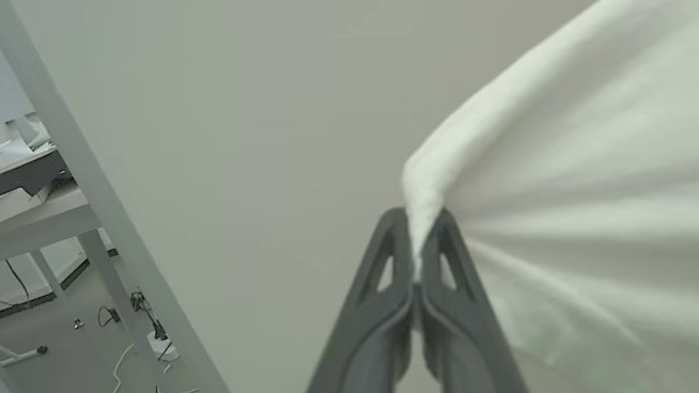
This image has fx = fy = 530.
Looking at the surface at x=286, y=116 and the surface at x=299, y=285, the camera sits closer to the surface at x=286, y=116.
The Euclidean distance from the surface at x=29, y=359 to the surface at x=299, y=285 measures 226.4 cm.
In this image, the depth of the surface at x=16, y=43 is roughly 40.8 cm.
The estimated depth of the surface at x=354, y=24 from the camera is 38.4 cm.
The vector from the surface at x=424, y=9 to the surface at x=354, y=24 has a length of 5.3 cm.
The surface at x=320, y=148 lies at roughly 42.8 cm from the camera.
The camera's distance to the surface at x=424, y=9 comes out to 37.5 cm.
